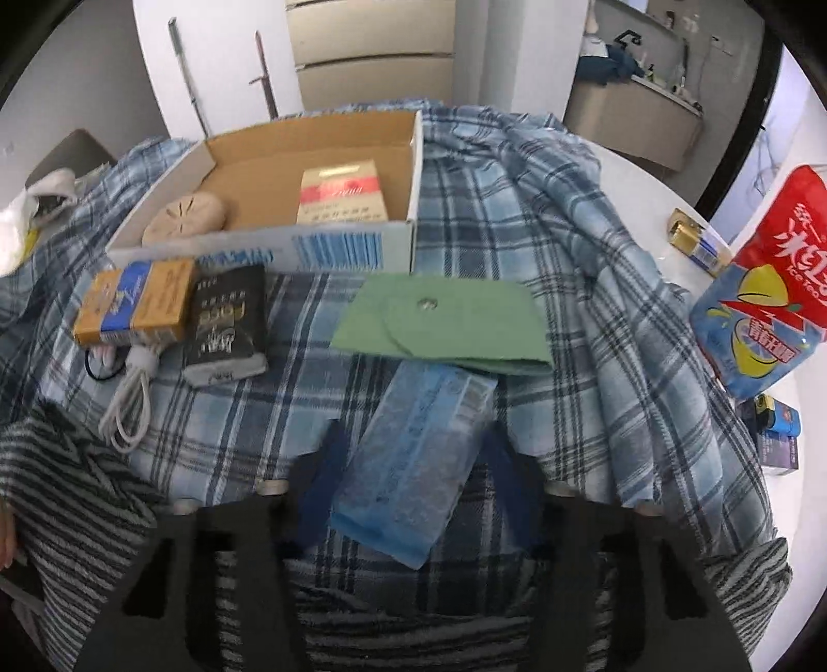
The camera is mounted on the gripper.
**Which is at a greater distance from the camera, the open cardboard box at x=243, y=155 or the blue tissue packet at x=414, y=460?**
the open cardboard box

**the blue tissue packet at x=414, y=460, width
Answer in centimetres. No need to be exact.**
approx. 4 centimetres

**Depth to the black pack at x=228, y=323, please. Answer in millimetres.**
approx. 140 millimetres

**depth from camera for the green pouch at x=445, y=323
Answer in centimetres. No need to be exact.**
approx. 14 centimetres

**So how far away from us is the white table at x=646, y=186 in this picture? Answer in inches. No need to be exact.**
approx. 11 inches

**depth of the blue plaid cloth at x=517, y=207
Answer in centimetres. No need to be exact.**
approx. 21 centimetres

